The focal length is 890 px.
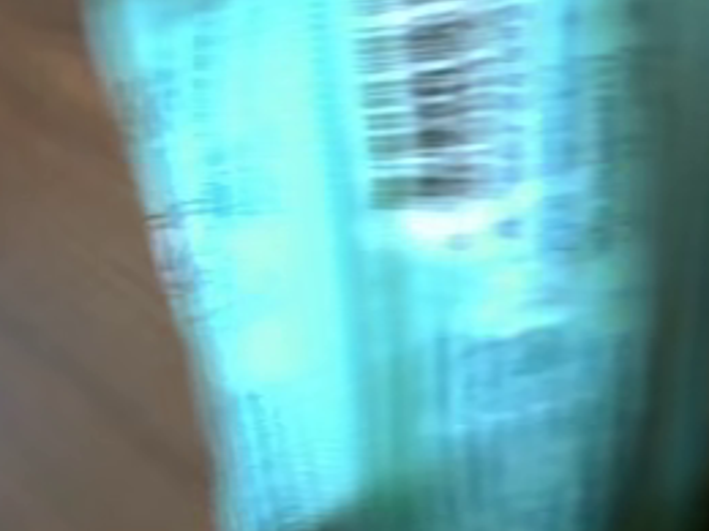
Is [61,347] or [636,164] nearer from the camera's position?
[636,164]

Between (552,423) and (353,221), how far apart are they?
2.5 cm

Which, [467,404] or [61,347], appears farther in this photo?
[61,347]

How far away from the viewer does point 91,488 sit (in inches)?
8.72

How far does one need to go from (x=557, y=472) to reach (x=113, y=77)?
10.8cm

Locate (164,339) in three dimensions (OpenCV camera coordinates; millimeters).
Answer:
(-35, 14, 168)

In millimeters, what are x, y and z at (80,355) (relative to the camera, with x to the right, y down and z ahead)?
(-60, 20, 201)

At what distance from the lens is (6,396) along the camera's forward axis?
0.248 metres

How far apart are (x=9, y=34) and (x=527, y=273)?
0.140m

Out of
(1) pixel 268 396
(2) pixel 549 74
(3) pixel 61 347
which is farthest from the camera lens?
(3) pixel 61 347

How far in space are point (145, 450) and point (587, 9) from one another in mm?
151

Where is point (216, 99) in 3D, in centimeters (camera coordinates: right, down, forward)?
(-1.3, -1.5, 8.5)

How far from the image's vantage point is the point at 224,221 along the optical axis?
0.290 feet

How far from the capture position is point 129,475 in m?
0.201

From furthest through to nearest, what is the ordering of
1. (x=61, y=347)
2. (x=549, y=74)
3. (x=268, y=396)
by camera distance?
(x=61, y=347) > (x=268, y=396) > (x=549, y=74)

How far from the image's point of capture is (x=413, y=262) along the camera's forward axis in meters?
0.076

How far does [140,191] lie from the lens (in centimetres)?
15.8

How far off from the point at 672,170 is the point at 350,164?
0.027 metres

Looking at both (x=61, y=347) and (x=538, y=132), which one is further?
(x=61, y=347)

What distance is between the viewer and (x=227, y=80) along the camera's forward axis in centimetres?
8.4

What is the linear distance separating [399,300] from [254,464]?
2.6 cm

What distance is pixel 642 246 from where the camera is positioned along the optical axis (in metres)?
0.072

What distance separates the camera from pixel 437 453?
0.260ft
